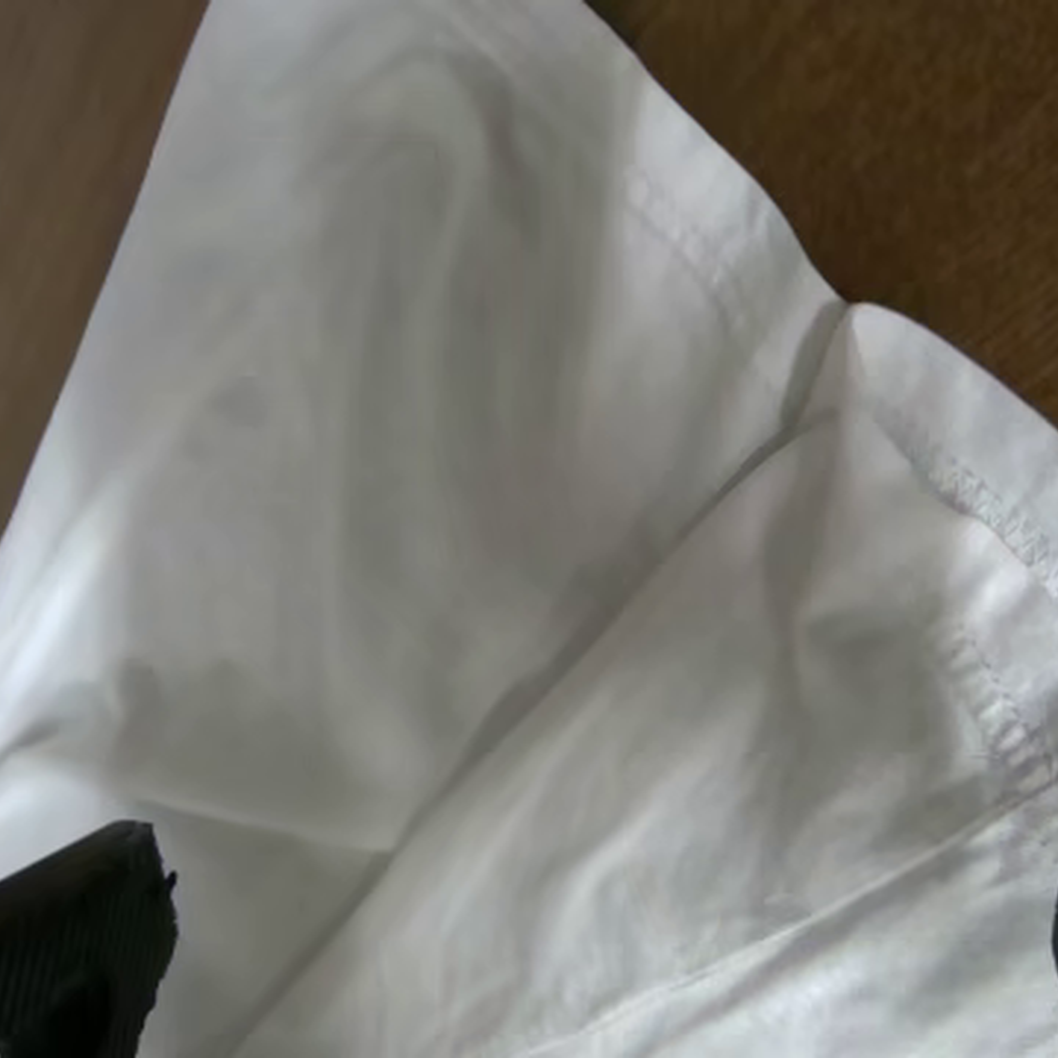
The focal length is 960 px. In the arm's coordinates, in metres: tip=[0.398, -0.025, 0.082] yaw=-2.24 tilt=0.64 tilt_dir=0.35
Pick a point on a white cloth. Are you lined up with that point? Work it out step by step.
White cloth: pixel (618, 650)
Going straight down, the gripper lands at: (884, 676)
Offset right in the picture ≈ -0.055 m
Offset up in the picture ≈ -0.003 m
Picture right, in the arm's axes = (cos(yaw), sin(yaw)) = (cos(-2.24), sin(-2.24)) = (-0.620, -0.784)
Picture up, in the arm's axes = (-sin(yaw), cos(yaw)) = (0.784, -0.620)
Move = offset right × picture right + offset up × picture up = -0.055 × (-0.620, -0.784) + (-0.003) × (0.784, -0.620) = (0.032, 0.045) m
Goal = tip + move = (0.398, -0.025) + (0.032, 0.045) = (0.430, 0.020) m
Distance to move = √(0.032² + 0.045²) = 0.055 m
Lined up (within 0.02 m)? 0.055 ≥ 0.02, so no
